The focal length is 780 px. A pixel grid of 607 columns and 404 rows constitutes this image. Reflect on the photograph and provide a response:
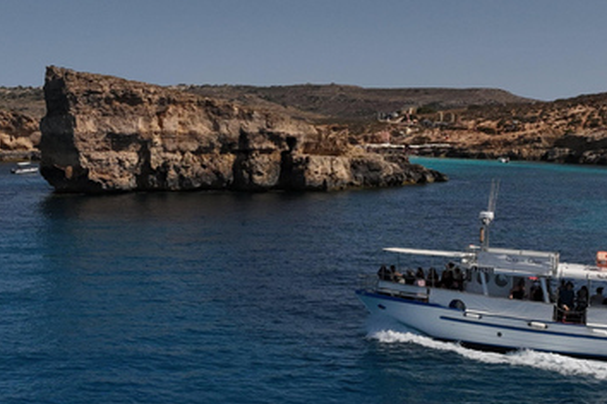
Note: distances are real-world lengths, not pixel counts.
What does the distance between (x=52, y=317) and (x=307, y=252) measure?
22.8m

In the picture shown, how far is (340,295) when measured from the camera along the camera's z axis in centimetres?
4487

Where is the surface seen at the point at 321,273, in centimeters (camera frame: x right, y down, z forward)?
(118, 466, 5075)

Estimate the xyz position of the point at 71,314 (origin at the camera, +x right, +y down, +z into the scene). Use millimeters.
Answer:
(-11779, 5719, 39660)

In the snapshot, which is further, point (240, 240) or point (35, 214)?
point (35, 214)

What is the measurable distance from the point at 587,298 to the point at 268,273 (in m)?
21.5

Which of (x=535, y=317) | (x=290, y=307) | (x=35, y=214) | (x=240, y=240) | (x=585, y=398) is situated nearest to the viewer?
(x=585, y=398)

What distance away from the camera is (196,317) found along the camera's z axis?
1547 inches

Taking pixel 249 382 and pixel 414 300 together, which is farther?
pixel 414 300

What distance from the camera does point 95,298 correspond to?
42998 mm

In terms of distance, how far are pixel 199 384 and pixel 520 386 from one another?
12.5m

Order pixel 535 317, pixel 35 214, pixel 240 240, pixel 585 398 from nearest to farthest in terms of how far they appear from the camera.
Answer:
pixel 585 398, pixel 535 317, pixel 240 240, pixel 35 214

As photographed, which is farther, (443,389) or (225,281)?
(225,281)

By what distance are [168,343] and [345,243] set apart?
28.1m

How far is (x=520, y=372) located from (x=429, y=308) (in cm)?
533

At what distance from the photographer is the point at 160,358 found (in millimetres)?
32957

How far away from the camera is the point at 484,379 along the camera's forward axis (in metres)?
31.2

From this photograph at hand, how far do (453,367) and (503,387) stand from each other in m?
2.94

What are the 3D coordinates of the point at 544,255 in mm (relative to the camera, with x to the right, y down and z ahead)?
(10897, 2464, 35235)

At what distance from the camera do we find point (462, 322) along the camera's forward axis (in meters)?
35.4

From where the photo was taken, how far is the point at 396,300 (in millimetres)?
36636

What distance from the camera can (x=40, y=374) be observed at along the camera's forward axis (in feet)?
101

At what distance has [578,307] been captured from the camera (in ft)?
113
